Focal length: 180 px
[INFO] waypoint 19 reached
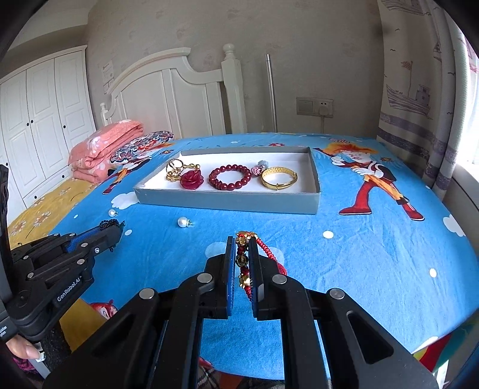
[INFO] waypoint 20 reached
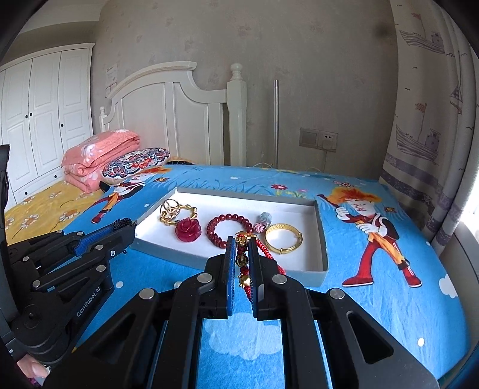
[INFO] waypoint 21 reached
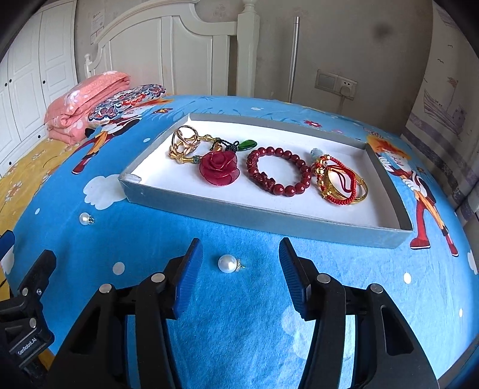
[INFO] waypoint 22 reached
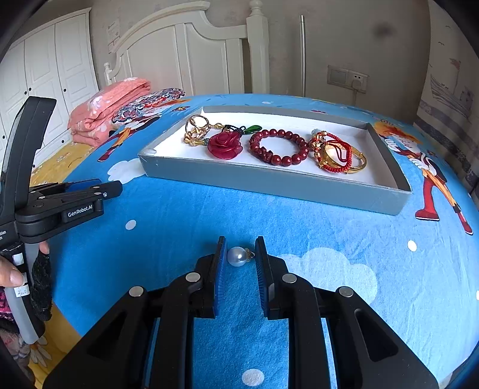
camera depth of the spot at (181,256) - 13.3 centimeters
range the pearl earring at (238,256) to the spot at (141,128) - 38.2 centimeters
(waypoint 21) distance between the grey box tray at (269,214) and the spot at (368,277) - 10.9 centimeters
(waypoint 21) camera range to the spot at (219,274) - 13.0 centimeters
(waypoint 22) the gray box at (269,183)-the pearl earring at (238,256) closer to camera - the pearl earring
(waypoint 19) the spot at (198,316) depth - 5.5 centimeters
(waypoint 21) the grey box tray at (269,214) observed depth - 13.5 centimeters
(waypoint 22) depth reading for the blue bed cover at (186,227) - 15.3 centimeters
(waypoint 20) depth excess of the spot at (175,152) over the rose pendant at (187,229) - 82.0 centimeters
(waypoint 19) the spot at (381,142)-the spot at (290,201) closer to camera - the spot at (290,201)
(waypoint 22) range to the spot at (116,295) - 10.6 centimeters
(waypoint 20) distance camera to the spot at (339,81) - 60.9 centimeters
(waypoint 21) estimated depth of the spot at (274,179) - 20.4 centimeters
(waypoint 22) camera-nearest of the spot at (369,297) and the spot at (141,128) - the spot at (369,297)
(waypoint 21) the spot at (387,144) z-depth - 34.0 centimeters
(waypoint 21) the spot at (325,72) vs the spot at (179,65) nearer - the spot at (325,72)
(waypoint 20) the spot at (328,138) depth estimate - 74.8 centimeters
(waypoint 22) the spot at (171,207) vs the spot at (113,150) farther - the spot at (113,150)
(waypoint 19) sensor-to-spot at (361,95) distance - 61.4 centimeters
